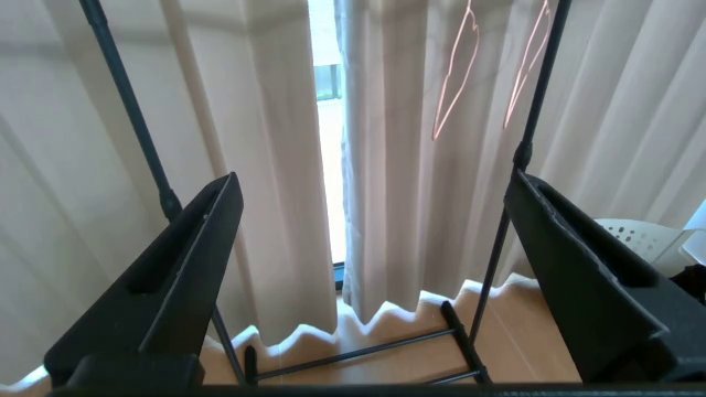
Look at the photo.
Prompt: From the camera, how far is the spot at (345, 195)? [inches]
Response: Roughly 39.9 inches.

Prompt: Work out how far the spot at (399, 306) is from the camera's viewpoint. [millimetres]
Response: The camera is 1388 millimetres from the spot at (399, 306).

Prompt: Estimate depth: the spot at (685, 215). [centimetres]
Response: Maybe 140.2 centimetres.

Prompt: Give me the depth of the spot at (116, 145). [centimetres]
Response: Looks like 83.1 centimetres.

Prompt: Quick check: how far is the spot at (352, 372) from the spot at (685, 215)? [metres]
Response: Around 1.421 metres.

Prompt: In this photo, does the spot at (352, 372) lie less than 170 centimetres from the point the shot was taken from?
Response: yes

